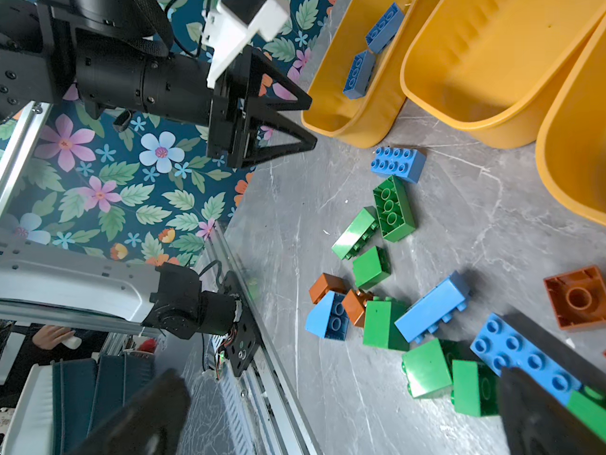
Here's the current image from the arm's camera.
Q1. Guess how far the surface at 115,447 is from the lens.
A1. 7.2 cm

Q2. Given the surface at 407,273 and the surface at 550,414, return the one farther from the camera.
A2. the surface at 407,273

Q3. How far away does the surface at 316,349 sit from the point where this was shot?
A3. 40.5 cm

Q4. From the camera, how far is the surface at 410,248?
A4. 33.0 cm

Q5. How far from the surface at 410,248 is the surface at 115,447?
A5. 30.0 cm

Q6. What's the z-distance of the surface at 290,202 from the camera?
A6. 56.6 cm

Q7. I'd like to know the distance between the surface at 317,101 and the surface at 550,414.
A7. 48.5 cm

